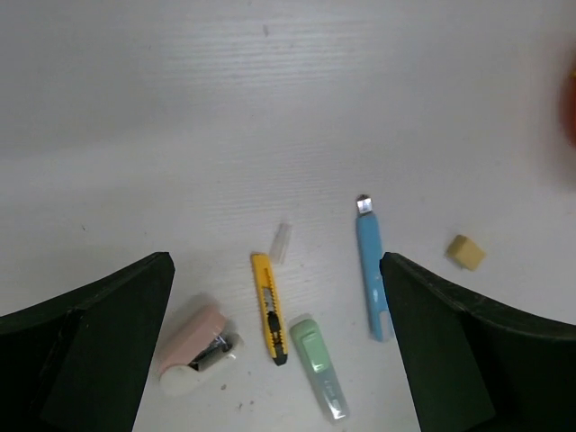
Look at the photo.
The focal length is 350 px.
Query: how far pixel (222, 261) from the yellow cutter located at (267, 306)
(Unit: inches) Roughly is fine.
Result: 2in.
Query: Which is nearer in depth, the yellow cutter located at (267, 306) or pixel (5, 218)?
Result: Pixel (5, 218).
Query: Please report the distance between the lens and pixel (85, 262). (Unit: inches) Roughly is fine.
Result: 10in.
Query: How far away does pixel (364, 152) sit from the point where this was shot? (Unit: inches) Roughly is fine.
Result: 11in.
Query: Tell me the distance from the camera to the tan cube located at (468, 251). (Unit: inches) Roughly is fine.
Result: 13in.
